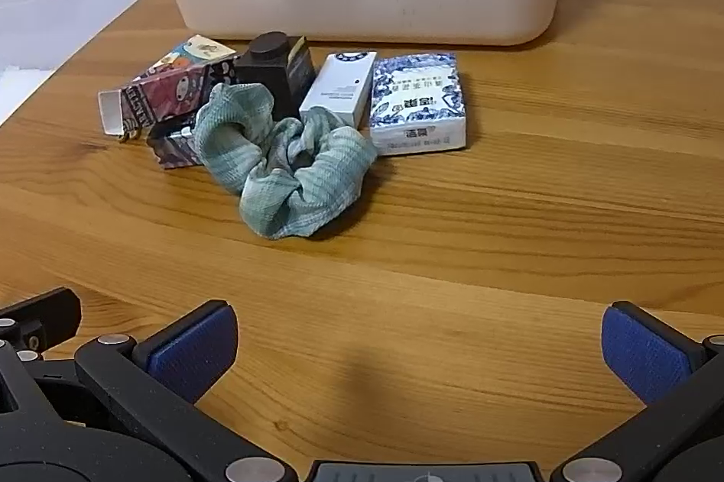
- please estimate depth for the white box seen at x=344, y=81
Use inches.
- Depth: 12.8 inches.
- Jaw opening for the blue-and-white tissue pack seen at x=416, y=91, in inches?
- 1.8 inches, roughly.
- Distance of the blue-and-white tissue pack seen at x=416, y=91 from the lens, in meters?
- About 0.295 meters.
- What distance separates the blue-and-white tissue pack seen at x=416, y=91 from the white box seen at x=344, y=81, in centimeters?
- ~5.2 centimeters
